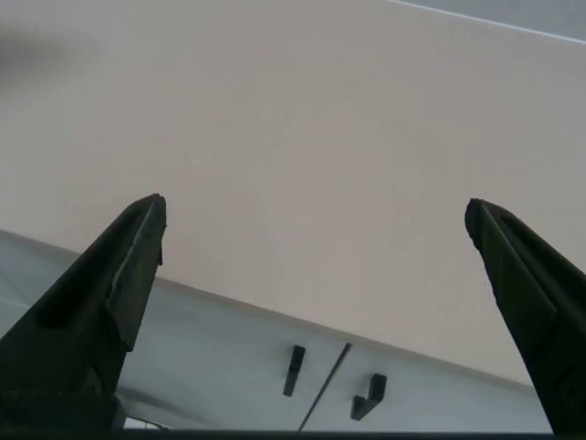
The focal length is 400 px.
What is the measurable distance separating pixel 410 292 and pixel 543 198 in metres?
0.198

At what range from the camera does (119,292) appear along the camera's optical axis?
0.279 feet

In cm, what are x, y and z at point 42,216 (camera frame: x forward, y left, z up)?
(34.9, 22.2, 0.3)

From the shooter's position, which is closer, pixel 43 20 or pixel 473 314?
pixel 473 314

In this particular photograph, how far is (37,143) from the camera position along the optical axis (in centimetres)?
39.6

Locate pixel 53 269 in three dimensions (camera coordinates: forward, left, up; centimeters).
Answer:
(38.1, 23.2, -4.8)

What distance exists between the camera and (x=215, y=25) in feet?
1.809

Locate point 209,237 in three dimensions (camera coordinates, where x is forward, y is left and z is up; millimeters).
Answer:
(352, 74, -16)

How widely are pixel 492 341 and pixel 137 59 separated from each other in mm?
491

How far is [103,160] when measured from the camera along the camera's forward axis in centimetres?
39.0

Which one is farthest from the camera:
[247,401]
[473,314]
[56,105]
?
[247,401]

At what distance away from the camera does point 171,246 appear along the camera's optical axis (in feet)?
1.126

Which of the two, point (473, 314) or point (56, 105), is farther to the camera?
point (56, 105)

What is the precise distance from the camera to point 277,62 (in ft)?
1.686

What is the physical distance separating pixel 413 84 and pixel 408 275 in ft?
0.933

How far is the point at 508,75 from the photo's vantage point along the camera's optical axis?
0.554 m

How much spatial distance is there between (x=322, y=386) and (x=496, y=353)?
21.4 cm

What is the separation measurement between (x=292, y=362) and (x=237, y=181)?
7.56 inches

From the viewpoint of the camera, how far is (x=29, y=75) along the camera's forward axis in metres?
0.454

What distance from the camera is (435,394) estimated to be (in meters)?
0.381

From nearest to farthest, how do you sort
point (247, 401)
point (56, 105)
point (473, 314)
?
point (473, 314) → point (56, 105) → point (247, 401)

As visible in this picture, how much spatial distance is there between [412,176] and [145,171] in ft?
0.883
